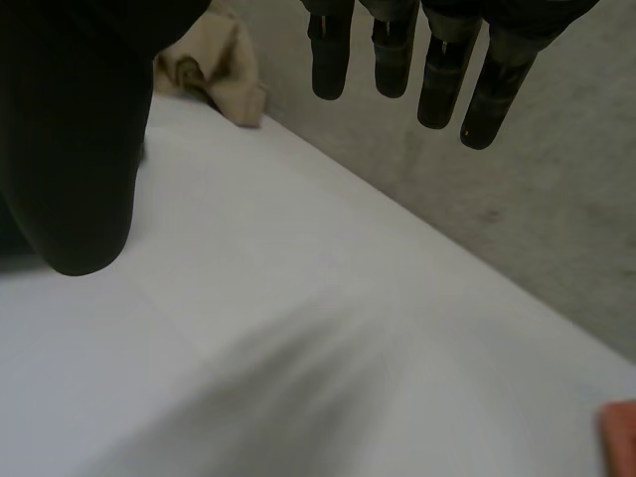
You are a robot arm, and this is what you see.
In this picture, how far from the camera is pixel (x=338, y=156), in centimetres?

It's roughly 79.0 cm from the lens.

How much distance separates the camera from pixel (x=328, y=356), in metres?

It's 0.301 m away.

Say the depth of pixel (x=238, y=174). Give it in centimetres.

Somewhere near 51.4 cm.

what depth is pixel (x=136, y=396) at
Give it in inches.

About 8.4 in.

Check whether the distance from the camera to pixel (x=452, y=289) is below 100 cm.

yes

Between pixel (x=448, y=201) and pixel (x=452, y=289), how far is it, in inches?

It's about 9.1 in.

